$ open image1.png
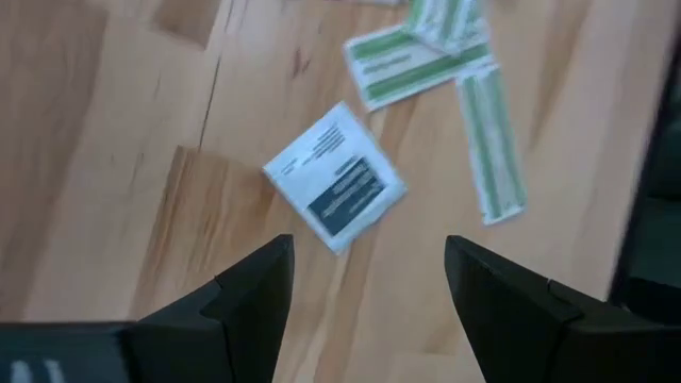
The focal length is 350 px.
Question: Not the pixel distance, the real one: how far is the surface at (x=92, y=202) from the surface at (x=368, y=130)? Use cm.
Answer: 11.9 centimeters

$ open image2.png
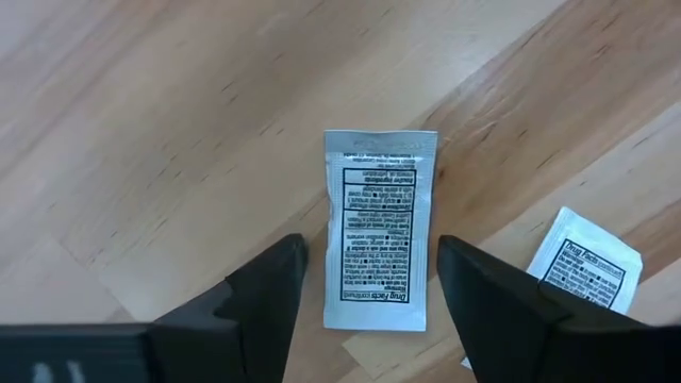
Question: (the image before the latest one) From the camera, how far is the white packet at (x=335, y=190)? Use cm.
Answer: 16.5 centimeters

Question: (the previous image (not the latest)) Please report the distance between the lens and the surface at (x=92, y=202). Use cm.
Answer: 12.6 centimeters

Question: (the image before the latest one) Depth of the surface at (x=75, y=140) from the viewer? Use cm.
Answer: 12.3 centimeters

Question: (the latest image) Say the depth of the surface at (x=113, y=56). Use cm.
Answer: 7.6 centimeters

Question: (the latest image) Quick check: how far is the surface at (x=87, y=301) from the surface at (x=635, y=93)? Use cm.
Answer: 14.4 centimeters

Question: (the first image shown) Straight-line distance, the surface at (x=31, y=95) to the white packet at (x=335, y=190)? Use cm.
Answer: 11.8 centimeters

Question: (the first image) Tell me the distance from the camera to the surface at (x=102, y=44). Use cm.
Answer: 12.4 centimeters

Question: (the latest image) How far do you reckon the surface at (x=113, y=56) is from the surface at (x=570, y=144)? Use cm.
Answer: 10.5 centimeters

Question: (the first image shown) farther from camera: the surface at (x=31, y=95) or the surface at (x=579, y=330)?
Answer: The surface at (x=31, y=95)

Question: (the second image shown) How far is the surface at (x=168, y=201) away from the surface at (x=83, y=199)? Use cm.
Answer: 2.2 centimeters

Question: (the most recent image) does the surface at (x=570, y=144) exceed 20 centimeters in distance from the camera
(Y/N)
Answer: N

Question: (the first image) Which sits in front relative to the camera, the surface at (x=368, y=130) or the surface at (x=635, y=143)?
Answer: The surface at (x=368, y=130)

